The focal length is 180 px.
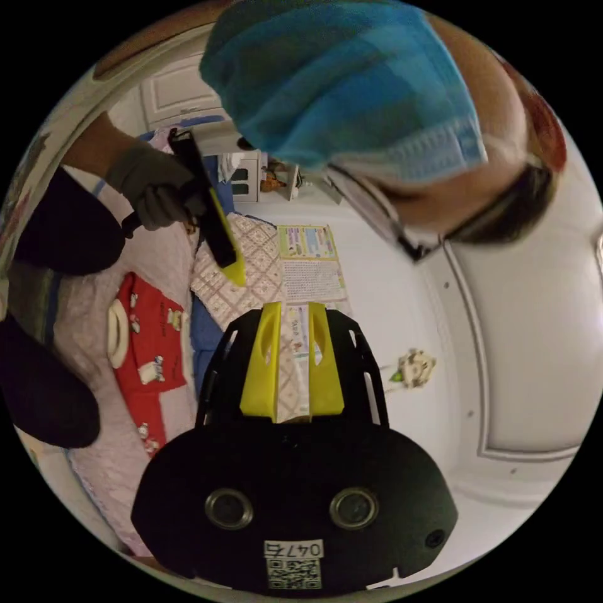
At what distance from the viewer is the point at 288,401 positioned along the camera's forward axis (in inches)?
42.21

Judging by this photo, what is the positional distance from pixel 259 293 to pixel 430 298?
232.1cm

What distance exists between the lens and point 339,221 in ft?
7.610

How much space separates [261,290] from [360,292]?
3.907ft

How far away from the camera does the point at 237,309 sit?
44.29 inches

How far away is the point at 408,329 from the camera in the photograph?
1.879 m

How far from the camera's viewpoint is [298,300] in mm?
1789

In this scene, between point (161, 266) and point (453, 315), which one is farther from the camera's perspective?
point (453, 315)

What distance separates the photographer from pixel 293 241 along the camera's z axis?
2.043m

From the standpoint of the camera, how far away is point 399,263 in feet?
7.390

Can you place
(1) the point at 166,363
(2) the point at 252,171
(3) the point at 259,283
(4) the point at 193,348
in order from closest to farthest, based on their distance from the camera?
(1) the point at 166,363 < (4) the point at 193,348 < (3) the point at 259,283 < (2) the point at 252,171

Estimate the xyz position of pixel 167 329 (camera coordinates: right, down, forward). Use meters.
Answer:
(-0.632, 0.128, 0.688)

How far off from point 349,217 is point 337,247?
62.4 cm

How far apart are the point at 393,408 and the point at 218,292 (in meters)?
1.961

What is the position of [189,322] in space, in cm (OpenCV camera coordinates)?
(-70.6, 12.8, 98.3)

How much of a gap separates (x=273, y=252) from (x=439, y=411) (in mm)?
2674

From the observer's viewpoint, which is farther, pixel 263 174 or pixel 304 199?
pixel 304 199

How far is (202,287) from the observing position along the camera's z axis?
103.1 cm

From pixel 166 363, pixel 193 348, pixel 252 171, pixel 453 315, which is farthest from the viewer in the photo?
pixel 453 315

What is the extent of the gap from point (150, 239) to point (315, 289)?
153.0cm

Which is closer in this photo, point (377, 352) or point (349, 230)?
point (377, 352)

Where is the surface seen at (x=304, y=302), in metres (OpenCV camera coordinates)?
(0.025, 0.012, 1.786)

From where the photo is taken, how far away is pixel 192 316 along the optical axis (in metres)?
0.995
